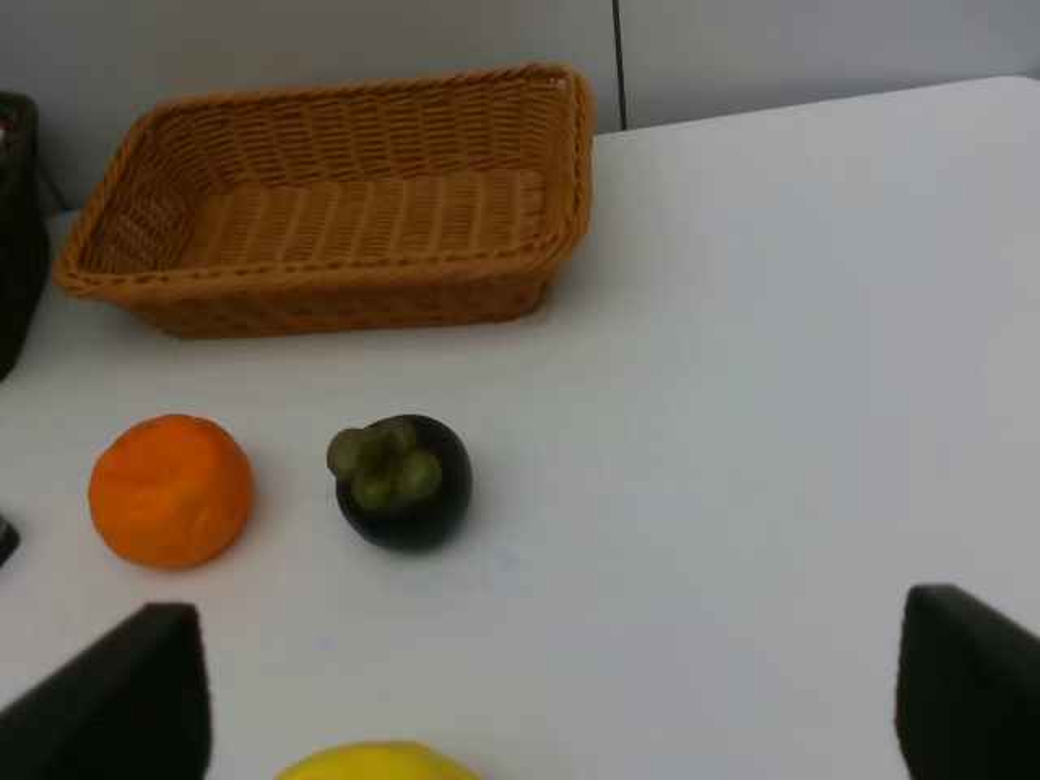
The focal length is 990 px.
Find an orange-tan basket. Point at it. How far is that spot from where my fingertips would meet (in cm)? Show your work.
Where the fingertips would meet: pixel (544, 637), depth ~ 12.0 cm
Orange-tan basket: pixel (327, 203), depth ~ 66.7 cm
Ahead = object depth - fingertip depth = 66.7 - 12.0 = 54.7 cm
Right of the fingertips ~ -13.4 cm
Down from the fingertips ~ -15.6 cm
Total distance = sqrt(ahead**2 + right**2 + down**2) = sqrt(54.7**2 + (-13.4)**2 + (-15.6)**2) = 58.4 cm
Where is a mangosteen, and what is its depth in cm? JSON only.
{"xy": [402, 480], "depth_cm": 42.1}
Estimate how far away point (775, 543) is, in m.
0.434
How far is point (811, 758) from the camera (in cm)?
37.1
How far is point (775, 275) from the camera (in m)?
0.552
